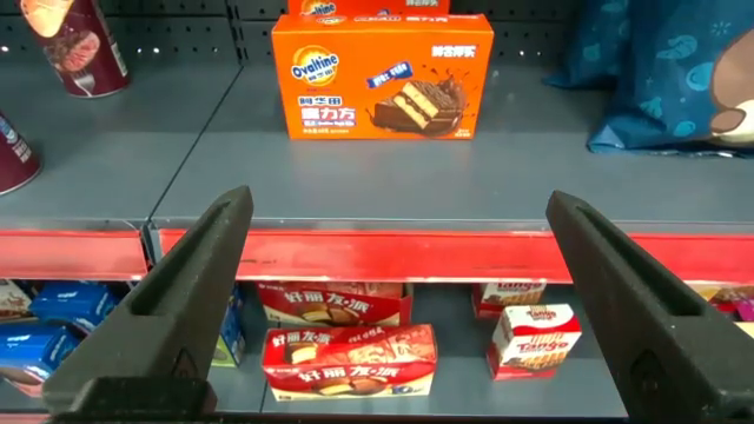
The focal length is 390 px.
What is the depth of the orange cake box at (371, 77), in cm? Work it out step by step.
Actual size: about 18.0 cm
Edge pixels: (278, 77), (484, 77)
Size in pixels = 484 - 278 = 206 px
Distance = focal length * actual size / size in pixels = 390 * 18.0 / 206 = 34.1 cm
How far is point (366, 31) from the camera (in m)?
0.320
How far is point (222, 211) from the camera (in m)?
0.107
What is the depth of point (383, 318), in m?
0.612
